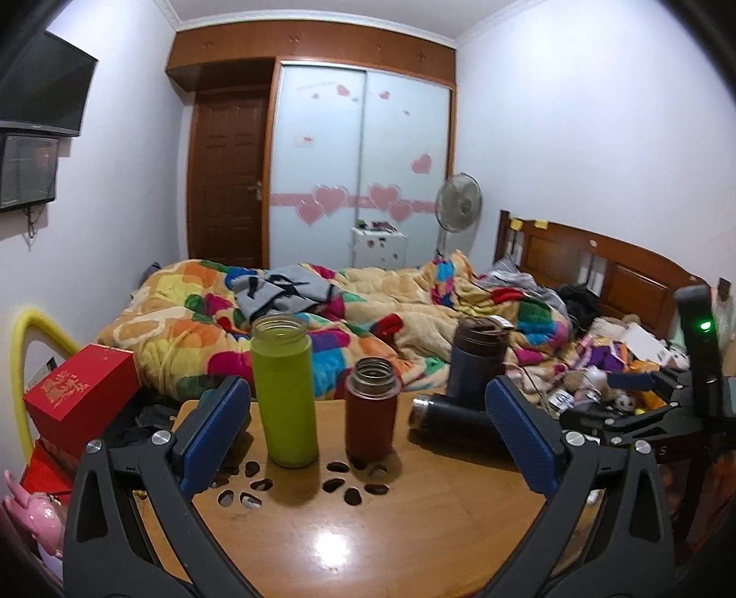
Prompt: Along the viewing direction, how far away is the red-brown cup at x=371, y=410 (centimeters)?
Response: around 28.1 centimeters

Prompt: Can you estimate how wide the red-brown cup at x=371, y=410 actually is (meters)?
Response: around 0.055 meters

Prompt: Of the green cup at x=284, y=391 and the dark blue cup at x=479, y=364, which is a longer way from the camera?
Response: the dark blue cup

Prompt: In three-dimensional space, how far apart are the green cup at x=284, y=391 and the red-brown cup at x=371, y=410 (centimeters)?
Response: around 9.3 centimeters

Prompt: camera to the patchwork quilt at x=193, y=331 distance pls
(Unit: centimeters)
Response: around 56.4 centimeters

